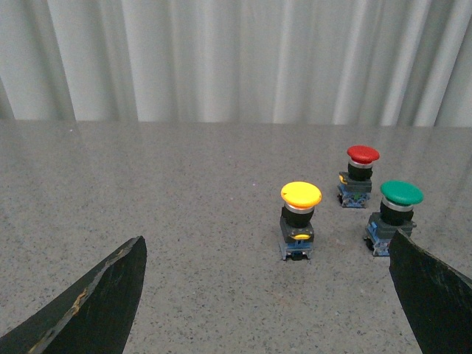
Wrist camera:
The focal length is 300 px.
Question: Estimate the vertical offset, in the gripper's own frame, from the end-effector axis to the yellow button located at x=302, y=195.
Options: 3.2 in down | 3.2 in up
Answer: 3.2 in down

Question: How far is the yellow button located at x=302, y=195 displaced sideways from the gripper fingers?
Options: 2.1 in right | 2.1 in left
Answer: 2.1 in right

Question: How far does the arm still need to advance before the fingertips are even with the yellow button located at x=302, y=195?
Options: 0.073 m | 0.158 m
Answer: 0.158 m

